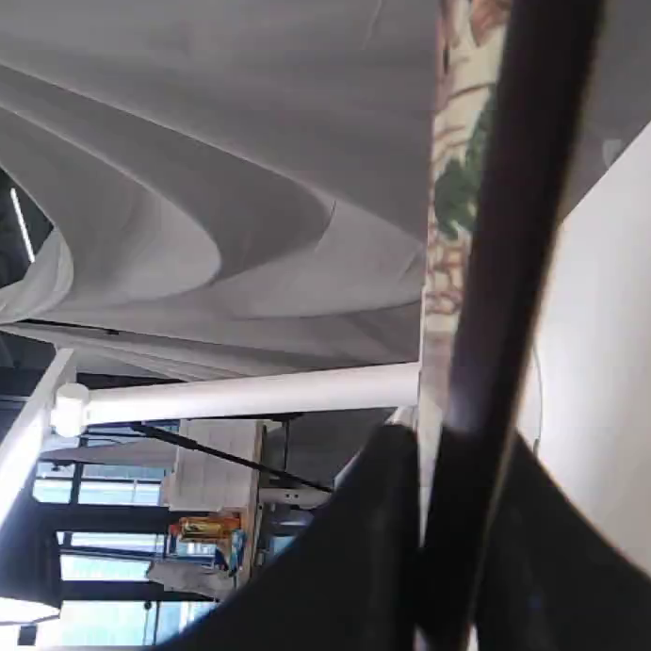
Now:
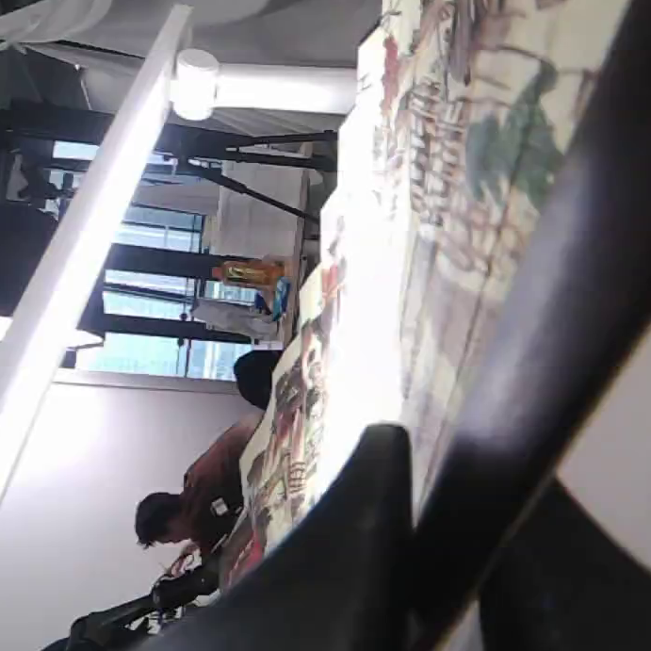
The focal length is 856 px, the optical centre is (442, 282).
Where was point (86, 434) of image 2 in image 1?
out of view
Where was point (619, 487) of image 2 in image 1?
out of view
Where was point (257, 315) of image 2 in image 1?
[215, 571]
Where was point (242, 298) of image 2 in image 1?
[205, 552]
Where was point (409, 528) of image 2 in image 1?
on the gripper
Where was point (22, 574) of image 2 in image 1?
out of view
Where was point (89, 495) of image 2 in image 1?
out of view
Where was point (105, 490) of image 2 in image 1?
out of view
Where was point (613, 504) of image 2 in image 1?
out of view
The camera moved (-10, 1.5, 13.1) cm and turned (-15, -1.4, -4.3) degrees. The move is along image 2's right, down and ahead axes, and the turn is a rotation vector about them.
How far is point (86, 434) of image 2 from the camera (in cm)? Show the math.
Match in image 1: out of view, so can't triangulate
Depth by eye ~ 350.2 cm
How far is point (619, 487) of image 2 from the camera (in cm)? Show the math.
Match in image 1: out of view, so can't triangulate
Depth by eye ~ 58.2 cm
